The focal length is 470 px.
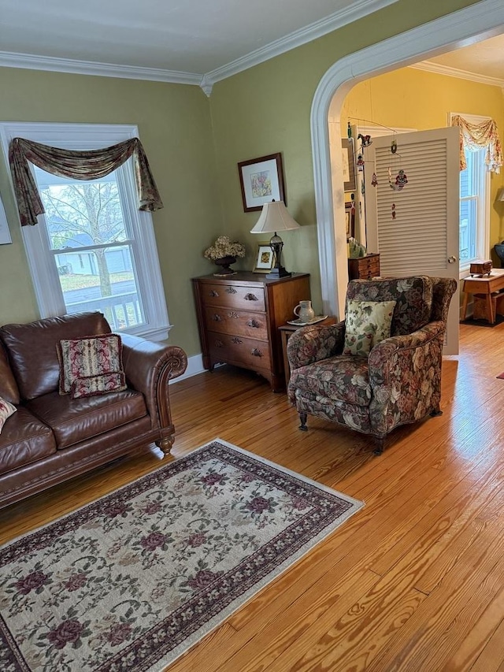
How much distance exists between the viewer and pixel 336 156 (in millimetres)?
3594

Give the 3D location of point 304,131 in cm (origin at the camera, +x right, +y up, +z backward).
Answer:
(41, 160, -367)

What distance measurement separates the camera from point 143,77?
12.8ft

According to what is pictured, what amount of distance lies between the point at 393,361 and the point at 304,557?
1176 mm

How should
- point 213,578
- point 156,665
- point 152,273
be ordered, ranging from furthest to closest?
point 152,273 > point 213,578 > point 156,665

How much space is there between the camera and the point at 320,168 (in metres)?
3.63

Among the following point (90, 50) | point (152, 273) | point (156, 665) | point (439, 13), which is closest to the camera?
point (156, 665)

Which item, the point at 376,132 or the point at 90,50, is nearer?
the point at 90,50

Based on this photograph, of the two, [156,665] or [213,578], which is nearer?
[156,665]

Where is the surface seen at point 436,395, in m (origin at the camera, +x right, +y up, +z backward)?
(1.23, -0.39, -3.13)

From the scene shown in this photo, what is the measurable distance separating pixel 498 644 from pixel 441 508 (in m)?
0.72

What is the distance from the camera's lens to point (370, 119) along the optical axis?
4.22 m

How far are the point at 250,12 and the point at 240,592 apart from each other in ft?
10.7

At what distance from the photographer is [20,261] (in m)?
3.44

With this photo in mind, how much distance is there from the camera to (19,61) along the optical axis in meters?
3.27

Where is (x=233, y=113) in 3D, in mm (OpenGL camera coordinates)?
(-166, 1999, -4203)

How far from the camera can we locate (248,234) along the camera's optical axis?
4.41 metres

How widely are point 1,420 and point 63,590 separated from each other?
1.02 metres

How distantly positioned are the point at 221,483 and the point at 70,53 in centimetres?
314

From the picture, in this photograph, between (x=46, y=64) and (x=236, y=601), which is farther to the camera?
(x=46, y=64)

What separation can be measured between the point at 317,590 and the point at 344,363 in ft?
4.63

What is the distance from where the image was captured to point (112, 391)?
2961mm

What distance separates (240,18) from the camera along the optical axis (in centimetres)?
304
